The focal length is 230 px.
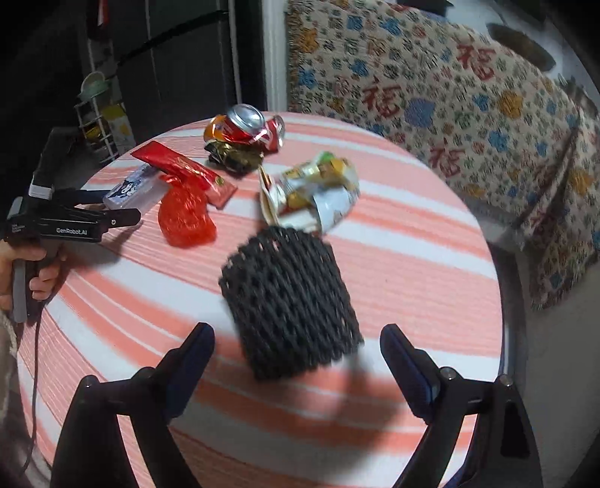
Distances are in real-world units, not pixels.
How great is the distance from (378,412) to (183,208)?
22.6 cm

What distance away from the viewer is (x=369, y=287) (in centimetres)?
18.0

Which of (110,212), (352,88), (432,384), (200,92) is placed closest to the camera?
(432,384)

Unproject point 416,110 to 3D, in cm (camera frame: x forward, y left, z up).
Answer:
(50.7, -35.5, 43.3)

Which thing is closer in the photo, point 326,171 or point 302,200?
point 326,171

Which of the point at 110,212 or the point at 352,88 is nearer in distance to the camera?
the point at 110,212

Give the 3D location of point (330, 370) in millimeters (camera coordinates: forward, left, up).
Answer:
(141, -23, -76)

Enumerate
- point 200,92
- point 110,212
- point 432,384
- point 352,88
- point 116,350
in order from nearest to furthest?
point 432,384, point 116,350, point 110,212, point 352,88, point 200,92

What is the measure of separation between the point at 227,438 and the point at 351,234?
0.200m

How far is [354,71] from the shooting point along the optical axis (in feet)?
1.622

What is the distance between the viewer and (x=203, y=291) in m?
0.176

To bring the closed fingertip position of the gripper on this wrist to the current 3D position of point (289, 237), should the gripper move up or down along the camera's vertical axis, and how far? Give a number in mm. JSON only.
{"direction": "up", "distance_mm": 49}

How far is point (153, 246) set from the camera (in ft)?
0.665

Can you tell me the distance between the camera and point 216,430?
0.113m

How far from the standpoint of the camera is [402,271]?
0.189 m

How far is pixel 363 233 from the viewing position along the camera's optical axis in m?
0.216

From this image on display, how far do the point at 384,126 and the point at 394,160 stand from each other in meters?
0.408

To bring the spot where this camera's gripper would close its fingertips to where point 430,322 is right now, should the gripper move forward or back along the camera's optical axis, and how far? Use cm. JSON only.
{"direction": "forward", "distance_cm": 3.0}

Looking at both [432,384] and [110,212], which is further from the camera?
[110,212]

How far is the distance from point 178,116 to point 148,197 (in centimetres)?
87.2

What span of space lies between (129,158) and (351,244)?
449 mm

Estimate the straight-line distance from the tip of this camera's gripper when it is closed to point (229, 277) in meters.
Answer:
0.048

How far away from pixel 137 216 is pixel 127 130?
1430 mm

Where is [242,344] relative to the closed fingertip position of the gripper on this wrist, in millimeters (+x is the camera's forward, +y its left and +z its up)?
(22, 40, -25)

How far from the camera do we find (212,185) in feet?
0.735

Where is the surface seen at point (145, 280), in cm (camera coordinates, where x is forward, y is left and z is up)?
(17.9, 14.0, -2.1)

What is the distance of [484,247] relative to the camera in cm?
20.8
